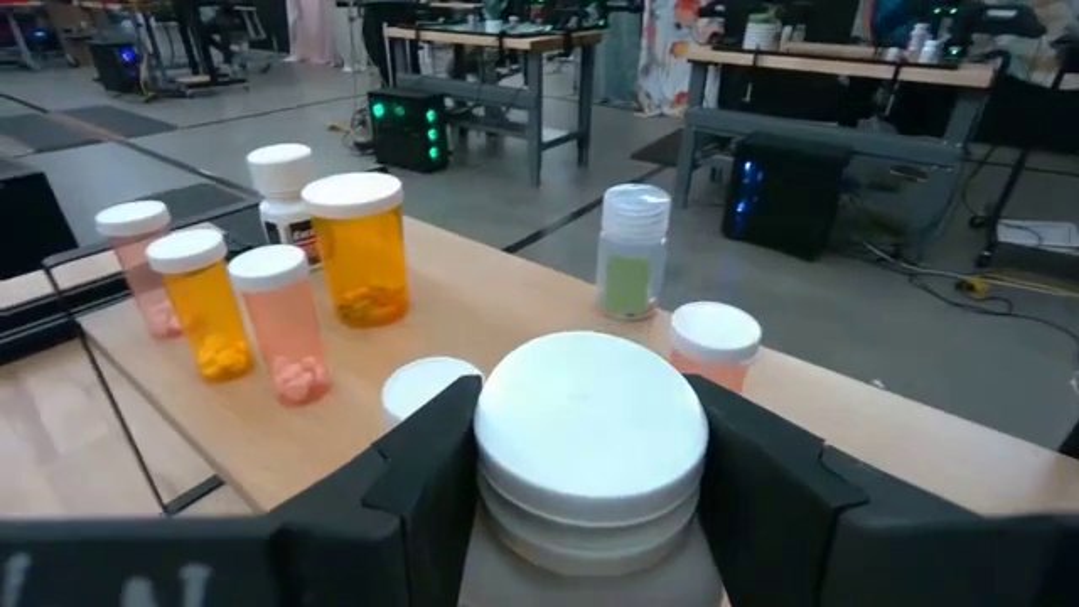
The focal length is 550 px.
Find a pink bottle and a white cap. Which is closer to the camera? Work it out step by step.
Pink bottle: pixel (267, 270), depth ≈ 20.1 cm
White cap: pixel (713, 329), depth ≈ 16.5 cm
Comparison: 16.5 < 20.1
Answer: white cap
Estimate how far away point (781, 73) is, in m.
2.589
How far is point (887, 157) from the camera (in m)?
2.323
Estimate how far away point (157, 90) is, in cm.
444.9
